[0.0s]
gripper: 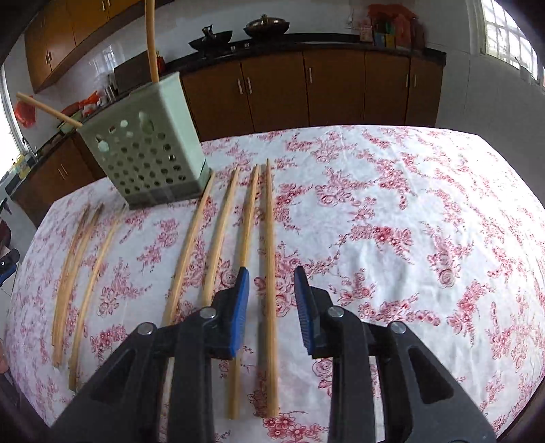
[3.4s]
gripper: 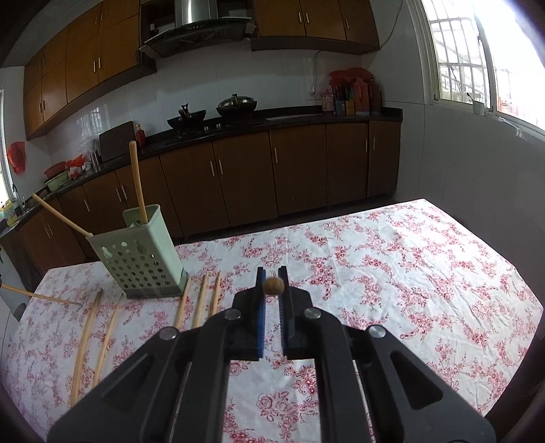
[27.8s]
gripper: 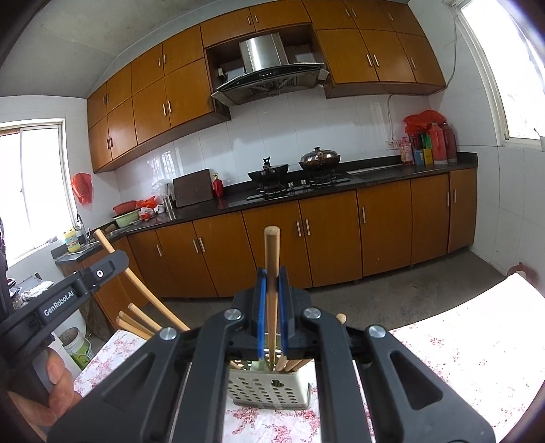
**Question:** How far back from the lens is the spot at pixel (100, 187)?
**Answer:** 70 inches.

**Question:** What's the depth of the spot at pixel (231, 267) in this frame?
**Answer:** 59 inches.

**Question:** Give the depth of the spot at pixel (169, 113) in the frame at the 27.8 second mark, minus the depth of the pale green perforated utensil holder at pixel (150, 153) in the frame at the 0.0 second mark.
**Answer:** 48 inches.

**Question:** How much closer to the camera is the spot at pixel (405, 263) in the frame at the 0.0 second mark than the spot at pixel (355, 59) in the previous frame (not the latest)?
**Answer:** 55 inches.

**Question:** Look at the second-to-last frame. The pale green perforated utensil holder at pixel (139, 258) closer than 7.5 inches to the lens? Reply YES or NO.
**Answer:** NO.

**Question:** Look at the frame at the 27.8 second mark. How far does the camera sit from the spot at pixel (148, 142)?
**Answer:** 62 inches.

